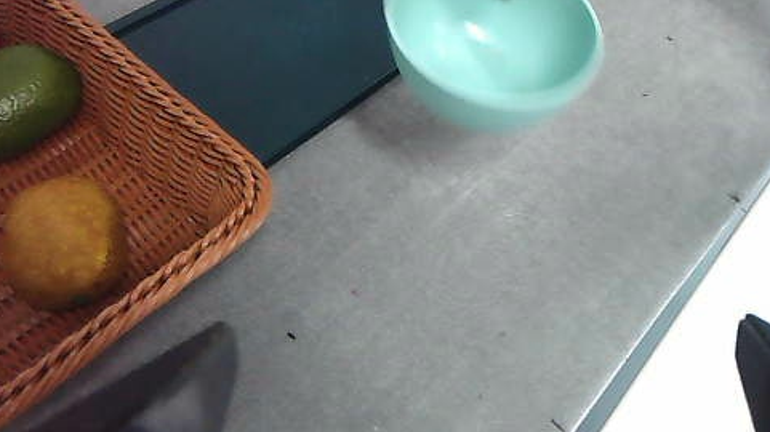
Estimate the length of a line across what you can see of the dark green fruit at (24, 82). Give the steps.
Physical size ≈ 6.3 cm
Edge pixels: (24, 44), (24, 152)
Size in pixels = 152 - 44 = 108 px
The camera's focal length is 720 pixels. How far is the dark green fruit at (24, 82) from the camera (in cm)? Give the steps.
Depth = focal length · physical size / size in pixels = 720 · 6.3 / 108 = 42.0 cm
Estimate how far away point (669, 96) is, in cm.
57.8
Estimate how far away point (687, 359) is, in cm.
44.9
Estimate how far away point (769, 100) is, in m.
0.595
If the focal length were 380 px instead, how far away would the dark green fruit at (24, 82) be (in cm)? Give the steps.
Depth = focal length · physical size / size in pixels = 380 · 6.3 / 108 = 22.2 cm
